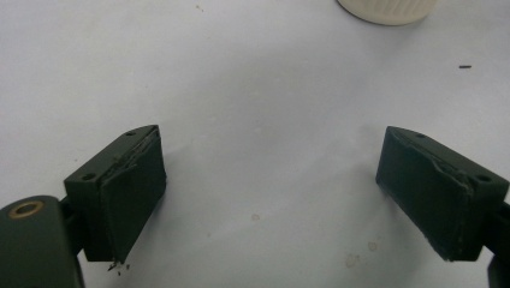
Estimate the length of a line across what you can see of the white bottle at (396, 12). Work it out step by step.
True size ≈ 4.0 cm
Endpoints: (350, 12), (428, 12)
Size in pixels = 428 − 350 = 78 px
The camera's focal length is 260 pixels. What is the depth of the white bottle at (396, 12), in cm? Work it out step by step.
Distance = focal length × true size / size in pixels = 260 × 4.0 / 78 = 13.3 cm
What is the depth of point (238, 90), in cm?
11.9
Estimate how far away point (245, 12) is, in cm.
13.8
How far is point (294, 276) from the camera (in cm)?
8.9
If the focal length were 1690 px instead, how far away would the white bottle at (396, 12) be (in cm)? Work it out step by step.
Distance = focal length × true size / size in pixels = 1690 × 4.0 / 78 = 86.7 cm
